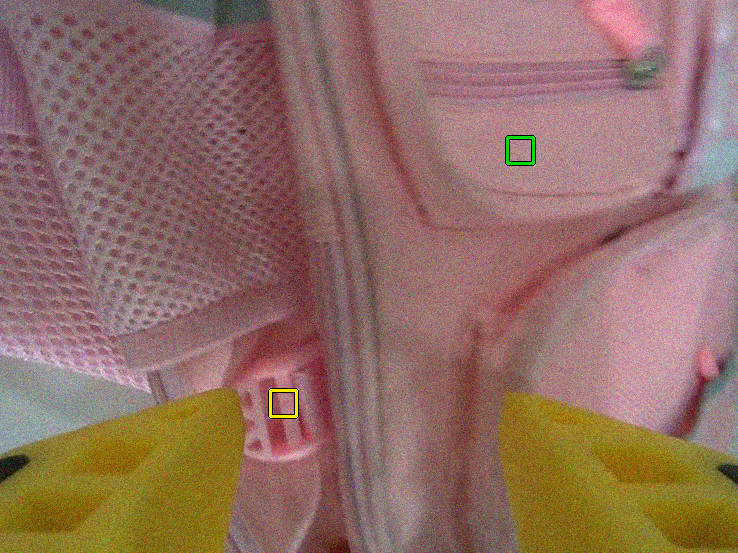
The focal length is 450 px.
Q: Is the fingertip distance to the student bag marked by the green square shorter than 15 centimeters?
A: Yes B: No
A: A
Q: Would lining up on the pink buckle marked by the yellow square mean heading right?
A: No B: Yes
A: A
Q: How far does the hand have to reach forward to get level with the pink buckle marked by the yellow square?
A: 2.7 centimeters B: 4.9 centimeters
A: A
